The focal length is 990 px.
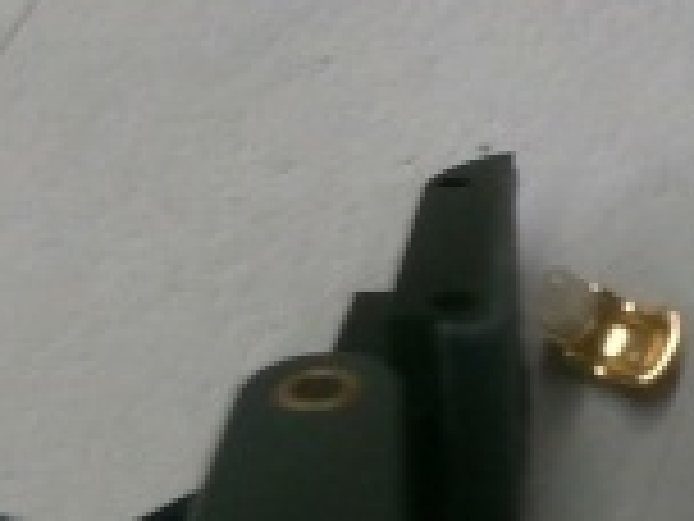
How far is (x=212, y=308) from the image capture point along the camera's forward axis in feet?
0.374

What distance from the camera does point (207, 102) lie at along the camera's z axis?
0.410 ft

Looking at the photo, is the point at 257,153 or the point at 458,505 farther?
the point at 257,153

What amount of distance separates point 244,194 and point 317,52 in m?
0.020

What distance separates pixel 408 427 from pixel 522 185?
45 millimetres

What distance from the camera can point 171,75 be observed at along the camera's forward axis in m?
0.127

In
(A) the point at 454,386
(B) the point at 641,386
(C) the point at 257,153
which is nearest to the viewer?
(A) the point at 454,386

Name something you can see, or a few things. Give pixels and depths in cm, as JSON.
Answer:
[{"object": "small gold clip", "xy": [614, 340], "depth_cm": 10.2}]

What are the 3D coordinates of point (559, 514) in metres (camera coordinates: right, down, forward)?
(0.021, 0.026, 0.098)

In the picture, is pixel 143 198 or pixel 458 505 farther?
pixel 143 198

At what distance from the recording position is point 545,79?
119 mm

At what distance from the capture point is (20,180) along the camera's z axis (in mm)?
125

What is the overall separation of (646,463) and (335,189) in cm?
4.7

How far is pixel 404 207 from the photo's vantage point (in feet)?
0.376

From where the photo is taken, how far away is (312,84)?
0.124 metres

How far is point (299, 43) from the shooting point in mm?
126

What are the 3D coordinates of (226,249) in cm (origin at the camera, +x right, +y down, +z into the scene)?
(-1.3, -0.1, 11.7)

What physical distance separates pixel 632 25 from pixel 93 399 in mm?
76
